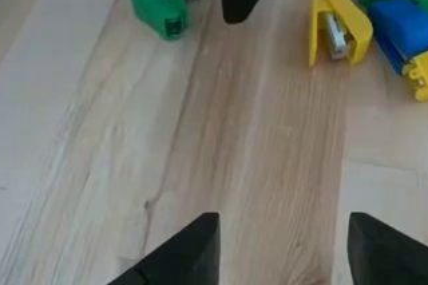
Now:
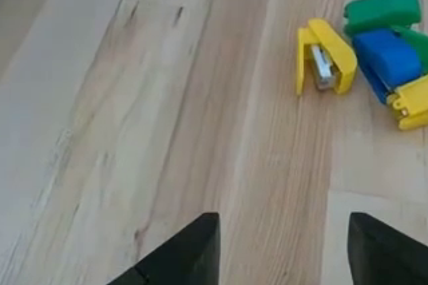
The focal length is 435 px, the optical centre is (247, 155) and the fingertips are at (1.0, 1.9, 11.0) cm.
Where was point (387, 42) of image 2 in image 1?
[404, 10]
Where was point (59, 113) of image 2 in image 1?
[68, 82]
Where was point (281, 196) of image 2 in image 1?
[294, 166]
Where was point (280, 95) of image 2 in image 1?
[292, 64]
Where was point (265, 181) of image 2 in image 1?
[277, 151]
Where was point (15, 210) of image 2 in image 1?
[25, 179]
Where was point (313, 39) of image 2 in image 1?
[327, 7]
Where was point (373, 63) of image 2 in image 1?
[389, 32]
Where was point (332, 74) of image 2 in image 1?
[346, 43]
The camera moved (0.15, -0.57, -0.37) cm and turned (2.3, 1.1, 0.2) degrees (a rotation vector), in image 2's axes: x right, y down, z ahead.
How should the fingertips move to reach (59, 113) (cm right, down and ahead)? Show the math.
Match in image 1: (68, 82)
Lens distortion: small
Corrected for the turn = (68, 82) rotated by (-2.3, -1.1, -0.2) degrees = (59, 100)
Parallax in y = 100 − 113 = -13 px
Pixels from centre = 100 − 155 = -55 px
Depth = (focal length × move down − pixels from centre × move ahead) ÷ parallax = (435 × (-0.57) − (-55) × (-0.37)) ÷ (-13) = (-247.95 − 20.35) ÷ (-13) = -268.3 ÷ (-13) = 20.6 cm
Right of the camera = (x − centre x) × depth ÷ focal length = (59 − 247) × 20.6 ÷ 435 = -8.9 cm
Down from the camera = (y − centre y) × depth ÷ focal length = (113 − 155) × 20.6 ÷ 435 = -2.0 cm
From the fingertips = (right, down, depth) − fingertips = (-8.9, -2.0, 20.6) − (1.0, 1.9, 11.0) = (-9.9, -3.9, 9.6) cm
Between the fingers? no
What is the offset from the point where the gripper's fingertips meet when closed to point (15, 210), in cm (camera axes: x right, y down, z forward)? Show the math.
Match in image 1: (25, 179)
Lens distortion: small, but the point shifts too little to triangulate reliably
Estimated depth ≈ 19.0 cm
Right of the camera = (x − centre x) × depth ÷ focal length = (15 − 247) × 19.0 ÷ 435 = -10.1 cm
Down from the camera = (y − centre y) × depth ÷ focal length = (210 − 155) × 19.0 ÷ 435 = 2.4 cm
From the fingertips = (right, down, depth) − fingertips = (-10.1, 2.4, 19.0) − (1.0, 1.9, 11.0) = (-11.1, 0.5, 8.0) cm
Between the fingers? no
